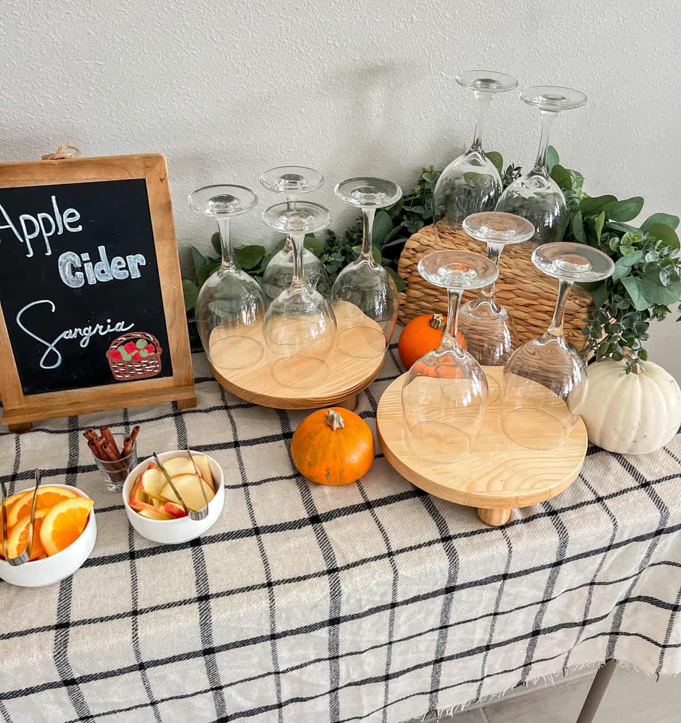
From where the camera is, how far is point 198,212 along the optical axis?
1.23 m

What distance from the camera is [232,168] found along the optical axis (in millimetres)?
1206

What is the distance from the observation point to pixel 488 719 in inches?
59.1

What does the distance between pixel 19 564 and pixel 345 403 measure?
0.53 metres

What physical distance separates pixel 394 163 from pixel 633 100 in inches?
21.0

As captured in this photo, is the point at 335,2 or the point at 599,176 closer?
the point at 335,2

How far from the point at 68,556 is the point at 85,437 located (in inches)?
7.8

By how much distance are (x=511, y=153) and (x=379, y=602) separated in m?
0.96

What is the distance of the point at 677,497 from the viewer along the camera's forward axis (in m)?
1.00

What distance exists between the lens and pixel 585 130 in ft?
4.64

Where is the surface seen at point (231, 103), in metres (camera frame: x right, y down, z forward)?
(-0.18, -0.43, 1.13)

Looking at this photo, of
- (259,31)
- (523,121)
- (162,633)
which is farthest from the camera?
(523,121)

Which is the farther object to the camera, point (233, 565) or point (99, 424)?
point (99, 424)

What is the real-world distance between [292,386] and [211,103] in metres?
0.49

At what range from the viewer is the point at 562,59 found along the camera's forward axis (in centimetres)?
129

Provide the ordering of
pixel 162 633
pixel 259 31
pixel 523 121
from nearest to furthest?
pixel 162 633, pixel 259 31, pixel 523 121

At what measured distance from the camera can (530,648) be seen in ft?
3.57

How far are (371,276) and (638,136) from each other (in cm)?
78

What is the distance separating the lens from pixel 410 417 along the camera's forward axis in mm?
1014

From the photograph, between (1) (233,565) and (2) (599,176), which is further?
(2) (599,176)

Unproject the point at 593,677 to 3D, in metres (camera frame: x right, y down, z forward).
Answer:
(0.60, 0.75, 1.60)

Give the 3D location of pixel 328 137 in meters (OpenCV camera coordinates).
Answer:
(-0.02, -0.41, 1.24)

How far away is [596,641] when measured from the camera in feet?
3.77
